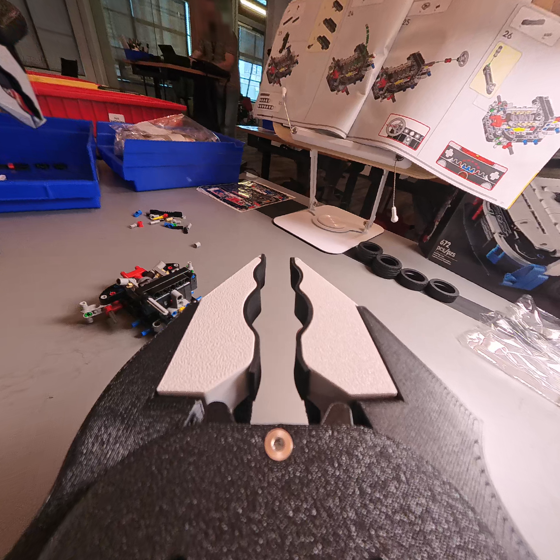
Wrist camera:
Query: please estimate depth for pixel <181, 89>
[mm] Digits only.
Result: 3086
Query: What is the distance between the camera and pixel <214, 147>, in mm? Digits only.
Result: 560
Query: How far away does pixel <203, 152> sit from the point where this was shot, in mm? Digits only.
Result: 550
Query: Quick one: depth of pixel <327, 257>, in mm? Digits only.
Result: 407
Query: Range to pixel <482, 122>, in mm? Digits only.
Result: 304
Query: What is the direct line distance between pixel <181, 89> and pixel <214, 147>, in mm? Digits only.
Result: 3526
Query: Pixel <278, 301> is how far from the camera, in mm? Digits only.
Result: 299
